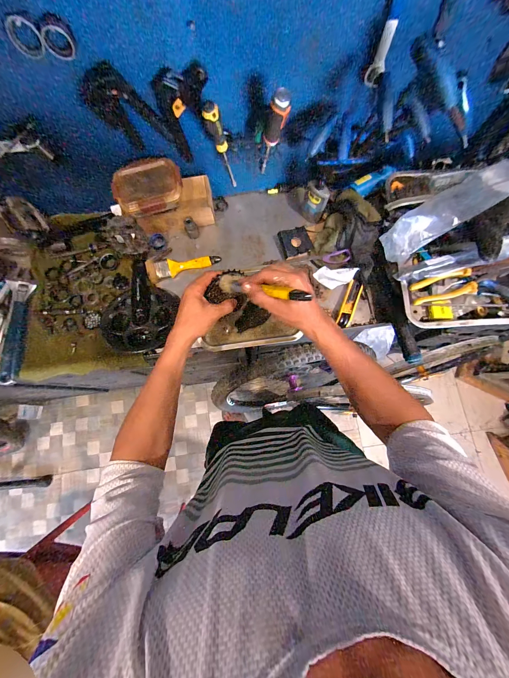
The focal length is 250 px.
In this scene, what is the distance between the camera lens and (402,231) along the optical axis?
51.9 centimetres

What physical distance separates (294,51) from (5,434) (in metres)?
1.86

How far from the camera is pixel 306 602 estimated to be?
0.17 metres

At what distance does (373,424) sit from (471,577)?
0.783 ft

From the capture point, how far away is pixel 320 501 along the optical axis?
10.02 inches

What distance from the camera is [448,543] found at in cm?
19.6

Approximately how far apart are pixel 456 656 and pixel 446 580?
0.135 ft

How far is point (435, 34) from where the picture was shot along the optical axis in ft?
1.36

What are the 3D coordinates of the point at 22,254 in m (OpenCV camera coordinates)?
(-0.590, -0.216, 0.648)

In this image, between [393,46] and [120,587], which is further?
[393,46]

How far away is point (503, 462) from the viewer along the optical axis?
1247 millimetres

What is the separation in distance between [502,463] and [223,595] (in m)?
1.69

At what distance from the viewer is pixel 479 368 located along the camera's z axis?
137.6 cm

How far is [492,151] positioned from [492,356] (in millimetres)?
1146

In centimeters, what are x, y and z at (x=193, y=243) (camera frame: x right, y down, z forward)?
(-16.8, -26.3, 69.6)

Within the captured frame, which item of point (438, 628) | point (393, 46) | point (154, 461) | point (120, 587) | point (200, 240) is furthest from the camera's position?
point (200, 240)

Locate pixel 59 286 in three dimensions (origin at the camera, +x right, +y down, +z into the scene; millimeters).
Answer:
(-498, -133, 651)

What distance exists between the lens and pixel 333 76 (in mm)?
484

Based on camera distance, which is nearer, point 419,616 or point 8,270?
point 419,616

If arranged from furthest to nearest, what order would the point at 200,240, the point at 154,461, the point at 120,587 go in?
the point at 200,240 → the point at 154,461 → the point at 120,587

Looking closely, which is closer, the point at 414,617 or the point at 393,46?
the point at 414,617

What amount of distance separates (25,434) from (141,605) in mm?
1666

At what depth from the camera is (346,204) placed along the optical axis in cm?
63.1
